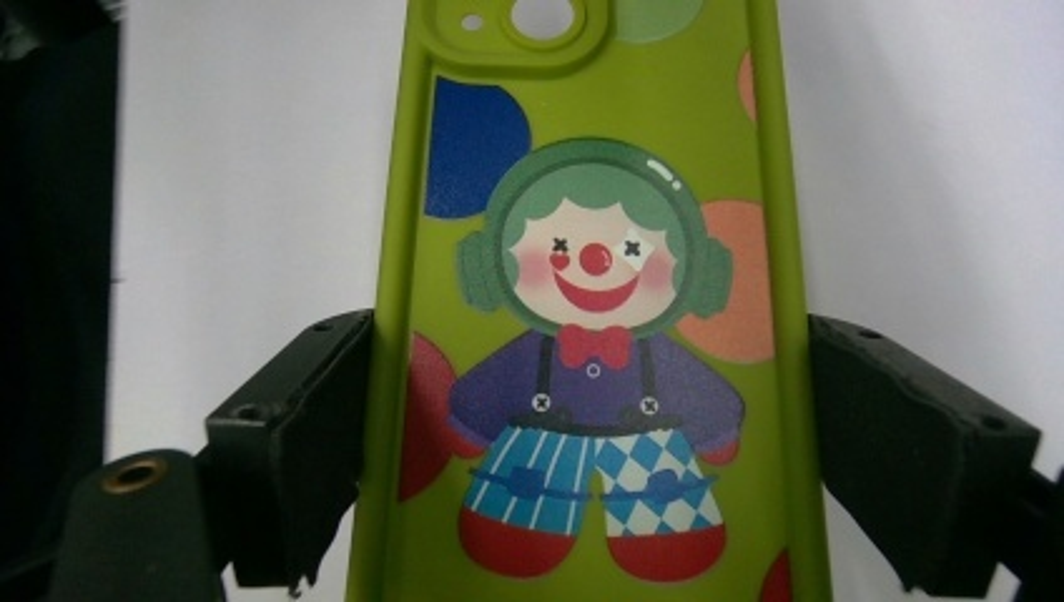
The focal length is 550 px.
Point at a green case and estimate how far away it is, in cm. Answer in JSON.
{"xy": [593, 445], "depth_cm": 7.6}
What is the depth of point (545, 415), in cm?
7.7
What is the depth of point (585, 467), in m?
0.07
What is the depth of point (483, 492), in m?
0.07
